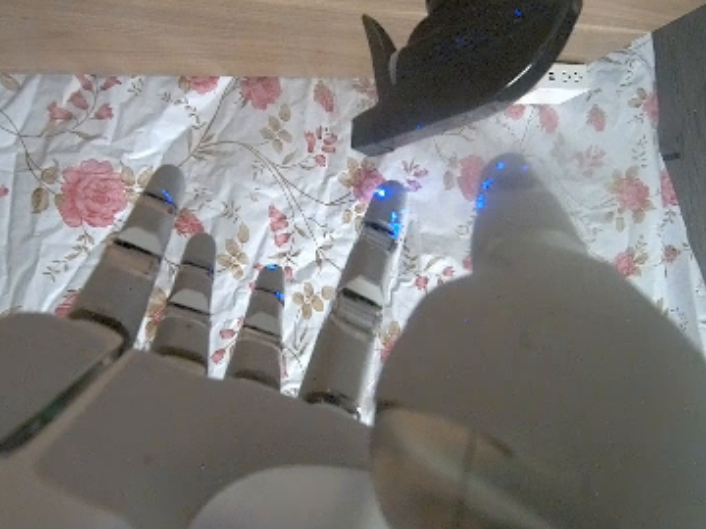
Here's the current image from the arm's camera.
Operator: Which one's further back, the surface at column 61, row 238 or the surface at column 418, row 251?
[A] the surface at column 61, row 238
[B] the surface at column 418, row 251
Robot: [B] the surface at column 418, row 251
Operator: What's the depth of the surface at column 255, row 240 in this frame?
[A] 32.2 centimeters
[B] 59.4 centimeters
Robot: [B] 59.4 centimeters
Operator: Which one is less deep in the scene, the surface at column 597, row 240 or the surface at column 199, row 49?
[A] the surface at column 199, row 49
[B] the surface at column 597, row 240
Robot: [A] the surface at column 199, row 49
